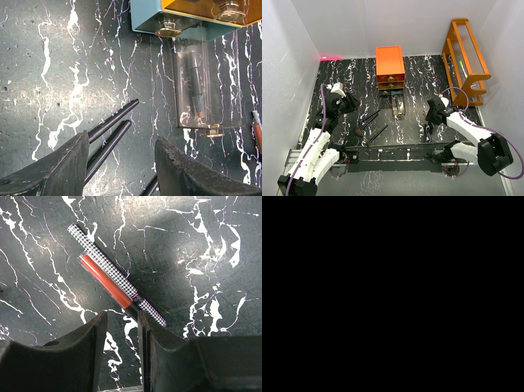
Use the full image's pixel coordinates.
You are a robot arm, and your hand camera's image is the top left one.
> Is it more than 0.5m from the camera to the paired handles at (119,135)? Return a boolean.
False
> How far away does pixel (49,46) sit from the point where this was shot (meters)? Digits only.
0.301
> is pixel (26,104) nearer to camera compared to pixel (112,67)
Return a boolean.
True
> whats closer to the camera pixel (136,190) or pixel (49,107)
pixel (49,107)
